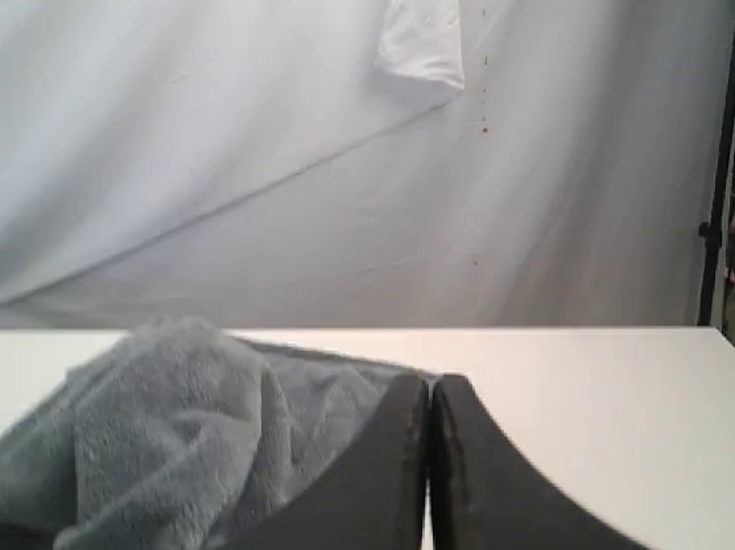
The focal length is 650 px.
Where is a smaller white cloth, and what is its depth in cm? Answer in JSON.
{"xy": [424, 29], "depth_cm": 107.7}
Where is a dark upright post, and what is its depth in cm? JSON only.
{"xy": [723, 154], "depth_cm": 120.3}
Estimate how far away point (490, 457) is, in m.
0.09
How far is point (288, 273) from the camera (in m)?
1.25
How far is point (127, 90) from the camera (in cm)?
111.4
